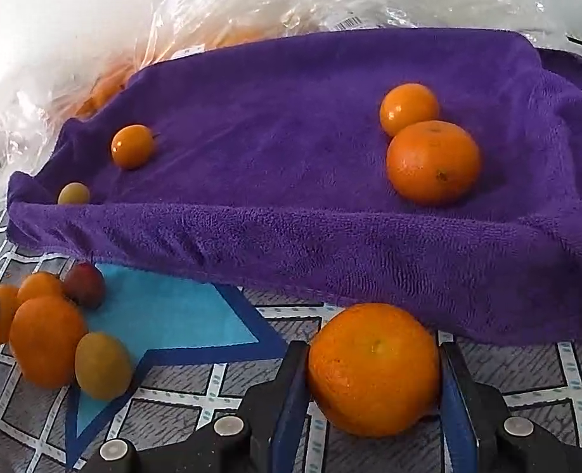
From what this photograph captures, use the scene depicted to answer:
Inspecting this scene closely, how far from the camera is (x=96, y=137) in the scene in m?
0.288

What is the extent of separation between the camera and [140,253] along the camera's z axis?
0.181 meters

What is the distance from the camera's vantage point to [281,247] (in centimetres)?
13.9

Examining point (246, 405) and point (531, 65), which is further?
point (531, 65)

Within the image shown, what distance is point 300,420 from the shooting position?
0.094 meters

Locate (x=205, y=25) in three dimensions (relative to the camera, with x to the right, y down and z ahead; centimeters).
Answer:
(-10.3, -22.6, 37.6)

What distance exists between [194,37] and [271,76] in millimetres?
142

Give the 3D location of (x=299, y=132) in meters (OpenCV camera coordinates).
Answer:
(0.004, -0.063, 0.235)

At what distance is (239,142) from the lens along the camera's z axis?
0.808 ft

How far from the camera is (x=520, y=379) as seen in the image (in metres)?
0.103

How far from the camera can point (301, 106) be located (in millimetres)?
262

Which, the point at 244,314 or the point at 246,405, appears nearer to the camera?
the point at 246,405

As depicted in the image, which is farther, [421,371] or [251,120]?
[251,120]

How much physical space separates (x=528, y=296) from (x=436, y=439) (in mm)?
53

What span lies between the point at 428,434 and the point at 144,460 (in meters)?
0.082

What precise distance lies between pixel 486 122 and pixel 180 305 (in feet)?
0.619

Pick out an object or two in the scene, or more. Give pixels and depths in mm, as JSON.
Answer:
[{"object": "purple towel", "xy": [301, 215], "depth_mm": 131}, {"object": "big orange", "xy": [373, 367], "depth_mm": 95}]

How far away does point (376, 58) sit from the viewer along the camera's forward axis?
26.5cm
